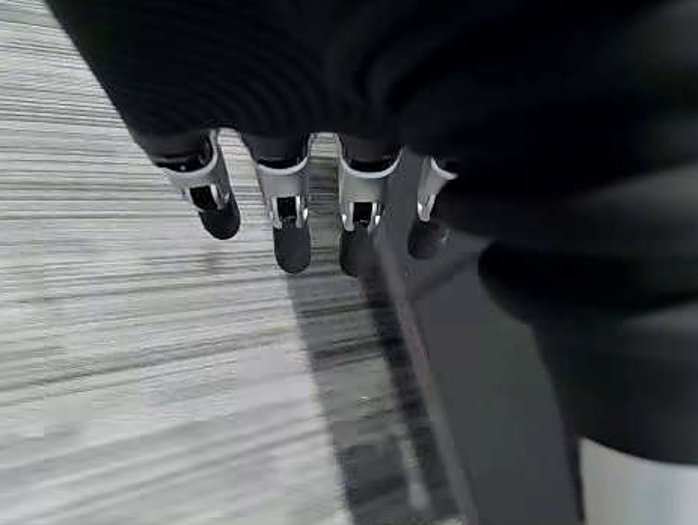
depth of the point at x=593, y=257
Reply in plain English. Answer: It's 5.4 centimeters away.
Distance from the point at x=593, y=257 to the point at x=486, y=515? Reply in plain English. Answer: Just about 45.5 centimeters.
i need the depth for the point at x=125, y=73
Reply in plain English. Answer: Somewhere near 7.3 centimeters.
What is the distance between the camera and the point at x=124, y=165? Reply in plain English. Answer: 68.5 centimeters.
